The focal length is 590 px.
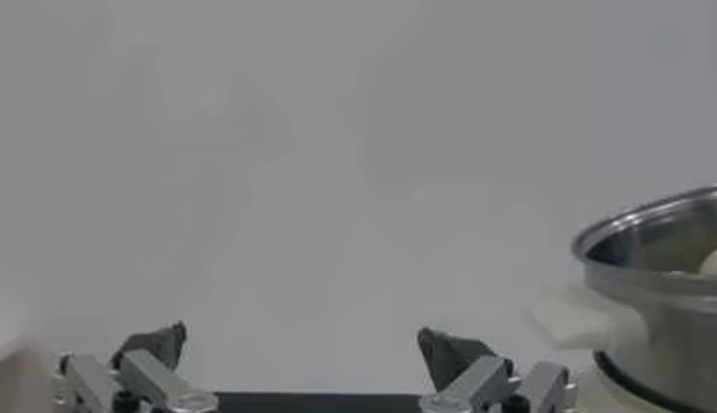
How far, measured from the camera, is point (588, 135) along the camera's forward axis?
698 millimetres

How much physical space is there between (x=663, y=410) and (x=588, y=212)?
1.349ft

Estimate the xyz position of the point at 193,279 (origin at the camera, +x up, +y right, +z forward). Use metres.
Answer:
(-0.091, -0.208, 0.723)

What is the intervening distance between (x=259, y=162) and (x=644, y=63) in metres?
0.442

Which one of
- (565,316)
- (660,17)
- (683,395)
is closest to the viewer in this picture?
(683,395)

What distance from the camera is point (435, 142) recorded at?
701mm

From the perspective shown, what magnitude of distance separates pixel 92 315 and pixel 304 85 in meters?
0.401

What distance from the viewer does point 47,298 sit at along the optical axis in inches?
28.86

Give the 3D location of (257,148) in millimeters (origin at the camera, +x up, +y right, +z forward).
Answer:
(70, -123, 707)

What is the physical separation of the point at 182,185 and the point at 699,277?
0.567m

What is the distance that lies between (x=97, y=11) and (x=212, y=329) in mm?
424

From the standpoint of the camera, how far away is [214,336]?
727 mm

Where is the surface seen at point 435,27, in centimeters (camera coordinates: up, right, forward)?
(20.4, 8.5, 69.0)

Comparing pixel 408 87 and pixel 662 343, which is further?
pixel 408 87

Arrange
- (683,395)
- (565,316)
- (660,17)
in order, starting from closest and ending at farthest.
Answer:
(683,395)
(565,316)
(660,17)

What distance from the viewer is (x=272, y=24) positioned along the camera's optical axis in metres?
0.696

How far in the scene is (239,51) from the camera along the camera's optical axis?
699mm

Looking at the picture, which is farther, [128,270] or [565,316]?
[128,270]

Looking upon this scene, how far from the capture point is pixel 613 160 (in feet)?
2.299

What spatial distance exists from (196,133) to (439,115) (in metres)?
0.290

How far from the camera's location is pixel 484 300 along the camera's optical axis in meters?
0.714

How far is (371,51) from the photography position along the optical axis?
0.695 metres
